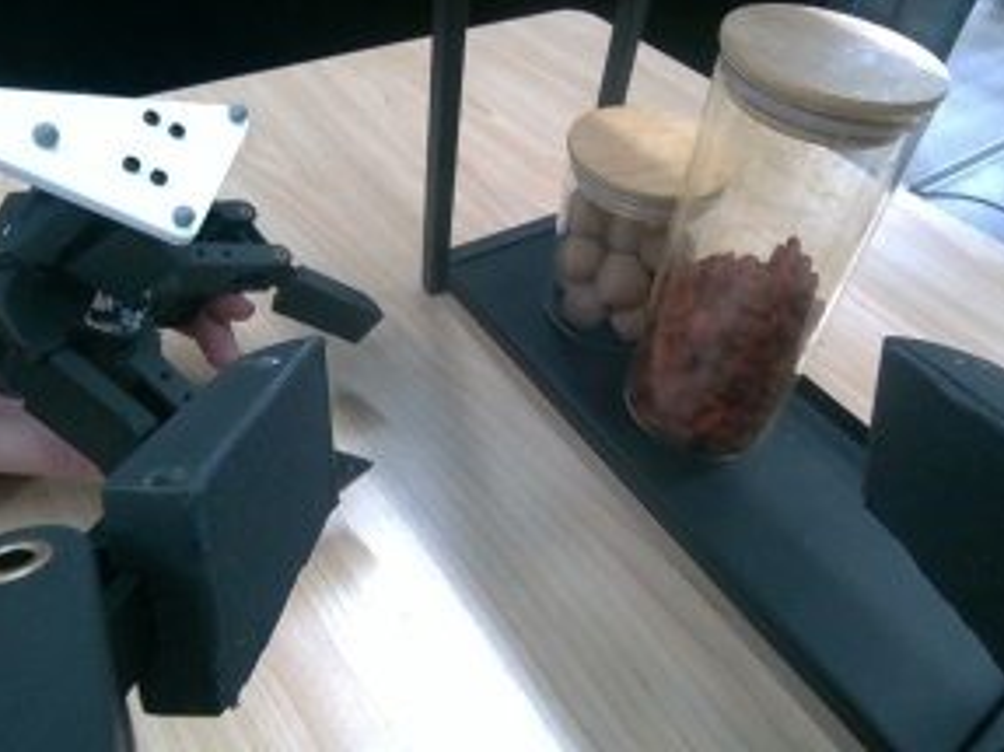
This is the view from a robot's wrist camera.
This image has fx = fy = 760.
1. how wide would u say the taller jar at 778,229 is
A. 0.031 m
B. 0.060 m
B
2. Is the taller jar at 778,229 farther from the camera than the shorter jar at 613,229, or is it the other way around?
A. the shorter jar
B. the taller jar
A
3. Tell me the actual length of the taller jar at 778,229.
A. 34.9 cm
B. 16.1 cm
B
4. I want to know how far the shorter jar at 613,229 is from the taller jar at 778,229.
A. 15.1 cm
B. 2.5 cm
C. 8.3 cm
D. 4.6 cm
C
